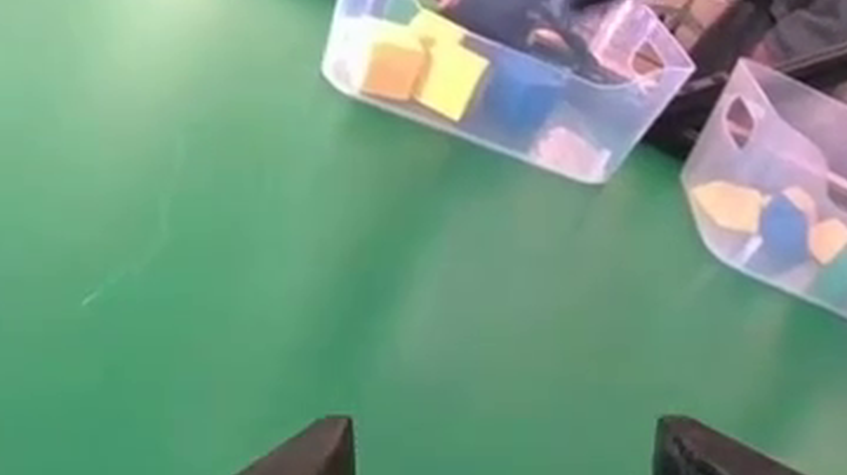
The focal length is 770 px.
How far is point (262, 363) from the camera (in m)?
0.235
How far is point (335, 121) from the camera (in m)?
0.376
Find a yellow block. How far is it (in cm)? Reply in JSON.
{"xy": [455, 71], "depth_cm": 39.9}
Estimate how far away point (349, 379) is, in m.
0.245
